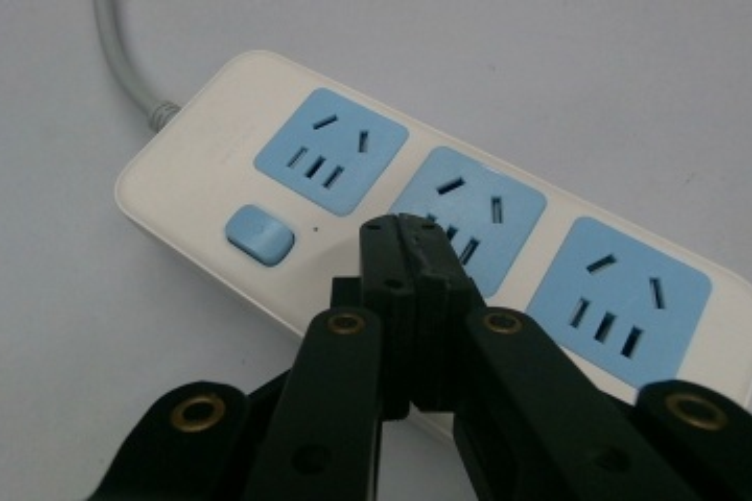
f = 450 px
<question>If a crop mistakenly cut the blue switch out of the photo, which half was removed, right or left?</question>
<answer>Left</answer>
<question>Placing a thin print of this photo face up on a lightbox and looking down, which side would the blue switch appear on: left or right?</question>
<answer>Left</answer>
